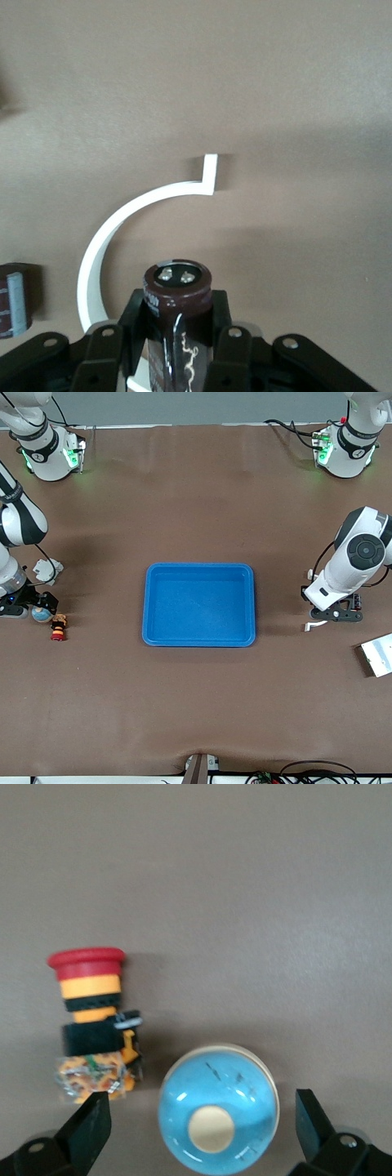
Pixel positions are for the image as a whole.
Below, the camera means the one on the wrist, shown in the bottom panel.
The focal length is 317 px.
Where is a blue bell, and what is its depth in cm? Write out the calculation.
Pixel: (218, 1113)
Endpoints: (158, 1109), (278, 1109)
Size in pixels = 278 - 158 = 120 px
Physical size: about 5.9 cm
Distance from the camera = focal length * physical size / size in pixels = 317 * 5.9 / 120 = 15.6 cm
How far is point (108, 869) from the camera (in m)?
0.19
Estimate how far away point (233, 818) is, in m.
0.19
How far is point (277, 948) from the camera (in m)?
0.18
